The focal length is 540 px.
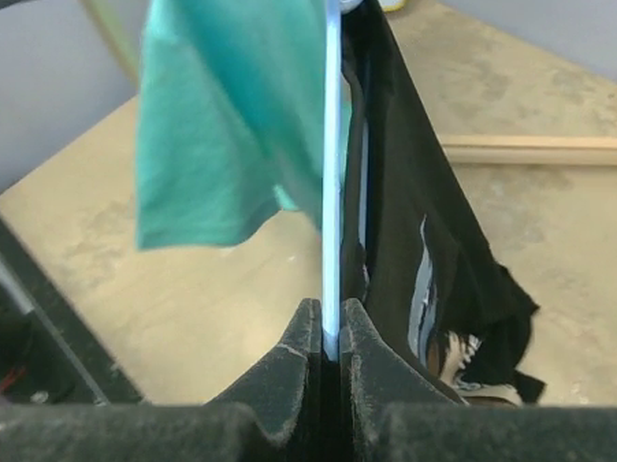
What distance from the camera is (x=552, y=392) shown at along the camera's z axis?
1.679 ft

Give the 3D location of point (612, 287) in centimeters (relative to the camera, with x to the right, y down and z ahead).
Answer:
(32.7, 6.1, 55.6)

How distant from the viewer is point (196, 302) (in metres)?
0.641

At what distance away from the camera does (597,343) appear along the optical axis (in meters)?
0.528

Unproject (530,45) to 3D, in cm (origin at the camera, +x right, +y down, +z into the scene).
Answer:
(32.3, -27.0, 77.1)

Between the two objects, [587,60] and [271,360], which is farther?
[587,60]

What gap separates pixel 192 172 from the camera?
1.087 ft

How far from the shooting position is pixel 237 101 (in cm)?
34.1

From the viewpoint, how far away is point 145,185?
0.323 meters

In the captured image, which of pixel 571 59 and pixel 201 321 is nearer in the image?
pixel 201 321

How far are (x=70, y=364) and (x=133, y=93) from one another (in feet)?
1.542

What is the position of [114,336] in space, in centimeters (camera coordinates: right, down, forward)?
(-22.8, 12.5, 63.8)

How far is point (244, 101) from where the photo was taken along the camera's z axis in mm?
343

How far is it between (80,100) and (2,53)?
0.426ft

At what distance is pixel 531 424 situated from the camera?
0.032m

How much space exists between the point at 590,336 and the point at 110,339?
0.534 m

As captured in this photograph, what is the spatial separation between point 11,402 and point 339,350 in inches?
24.65

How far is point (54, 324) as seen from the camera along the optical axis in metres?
0.662

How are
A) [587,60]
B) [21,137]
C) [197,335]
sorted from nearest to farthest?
[197,335], [587,60], [21,137]

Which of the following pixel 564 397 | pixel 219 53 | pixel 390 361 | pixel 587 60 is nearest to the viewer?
pixel 390 361

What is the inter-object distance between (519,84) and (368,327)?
0.716 meters

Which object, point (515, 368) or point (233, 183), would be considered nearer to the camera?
point (233, 183)

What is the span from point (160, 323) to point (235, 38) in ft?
1.349
